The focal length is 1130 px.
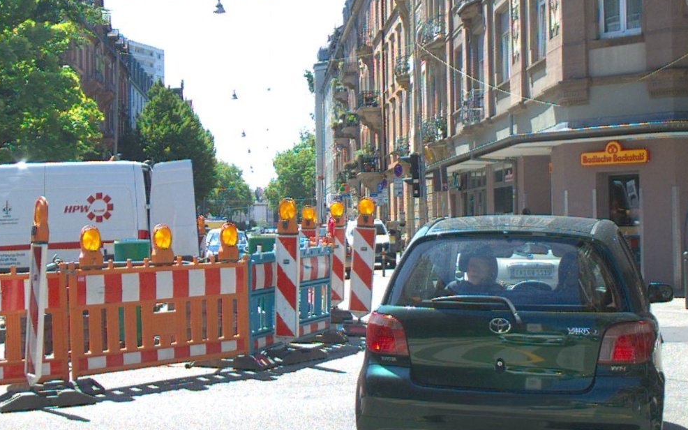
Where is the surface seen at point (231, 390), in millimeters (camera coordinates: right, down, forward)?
(-985, 1458, 9811)

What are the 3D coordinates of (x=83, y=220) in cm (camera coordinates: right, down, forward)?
(-476, 10, 2043)

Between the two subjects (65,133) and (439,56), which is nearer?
(65,133)

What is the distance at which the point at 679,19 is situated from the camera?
76.8 ft

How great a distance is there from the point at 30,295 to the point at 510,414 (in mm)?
5419

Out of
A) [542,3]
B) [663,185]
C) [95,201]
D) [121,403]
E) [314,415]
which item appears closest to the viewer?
[314,415]

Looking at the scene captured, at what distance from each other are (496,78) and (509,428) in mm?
27802

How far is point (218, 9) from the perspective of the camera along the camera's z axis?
39881 mm

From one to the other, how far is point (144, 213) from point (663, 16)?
37.3 ft

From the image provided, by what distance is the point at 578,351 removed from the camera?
5575 millimetres

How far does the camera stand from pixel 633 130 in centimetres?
2277

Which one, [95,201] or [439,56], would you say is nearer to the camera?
[95,201]

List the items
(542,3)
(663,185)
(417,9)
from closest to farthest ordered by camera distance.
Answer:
1. (663,185)
2. (542,3)
3. (417,9)

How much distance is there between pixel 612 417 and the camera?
5533 mm

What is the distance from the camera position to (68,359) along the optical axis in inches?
392

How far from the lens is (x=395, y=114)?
5920 centimetres

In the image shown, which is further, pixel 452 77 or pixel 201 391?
pixel 452 77

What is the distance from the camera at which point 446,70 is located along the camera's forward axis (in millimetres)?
42735

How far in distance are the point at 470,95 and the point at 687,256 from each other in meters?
12.5

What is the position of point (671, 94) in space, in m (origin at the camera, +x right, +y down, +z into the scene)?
(6.77, -2.37, 23.53)

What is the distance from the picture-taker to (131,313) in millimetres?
12344

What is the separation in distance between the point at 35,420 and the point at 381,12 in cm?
5607

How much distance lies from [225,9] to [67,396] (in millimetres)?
31685
